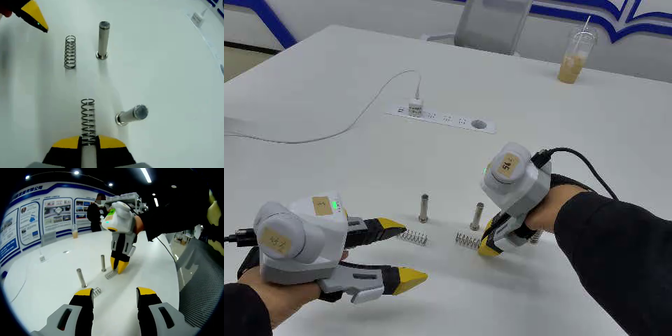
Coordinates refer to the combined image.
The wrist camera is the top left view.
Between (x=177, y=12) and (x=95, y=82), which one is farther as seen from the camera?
(x=177, y=12)

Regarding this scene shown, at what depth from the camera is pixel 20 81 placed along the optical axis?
12.8 cm

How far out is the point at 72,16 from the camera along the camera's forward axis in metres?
0.191

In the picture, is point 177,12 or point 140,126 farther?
point 177,12

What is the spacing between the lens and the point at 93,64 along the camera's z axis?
155 mm

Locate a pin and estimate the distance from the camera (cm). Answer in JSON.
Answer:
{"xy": [133, 114], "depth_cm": 8.3}

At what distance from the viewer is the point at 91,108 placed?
0.435 feet

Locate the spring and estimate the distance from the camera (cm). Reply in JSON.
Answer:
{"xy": [87, 121], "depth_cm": 12.6}

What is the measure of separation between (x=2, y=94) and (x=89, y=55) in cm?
14.8

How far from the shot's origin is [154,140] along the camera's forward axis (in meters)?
0.129

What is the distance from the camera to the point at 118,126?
0.130 m

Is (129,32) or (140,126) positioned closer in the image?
(140,126)

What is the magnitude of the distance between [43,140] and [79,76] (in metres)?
0.092

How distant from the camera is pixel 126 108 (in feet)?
0.457

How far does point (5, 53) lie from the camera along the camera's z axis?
0.460 feet

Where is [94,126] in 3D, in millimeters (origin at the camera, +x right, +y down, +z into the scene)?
(-18, 49, 125)

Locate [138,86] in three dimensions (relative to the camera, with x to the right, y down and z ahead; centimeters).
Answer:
(3.6, 0.3, 15.3)

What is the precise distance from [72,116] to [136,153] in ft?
0.294

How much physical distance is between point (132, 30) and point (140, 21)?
0.043 meters
